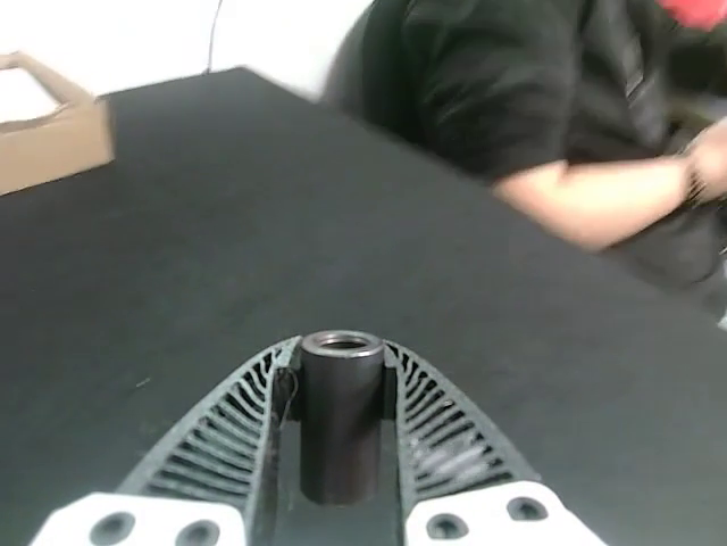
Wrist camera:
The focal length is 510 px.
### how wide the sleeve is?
~0.020 m

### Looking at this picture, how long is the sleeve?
~0.042 m

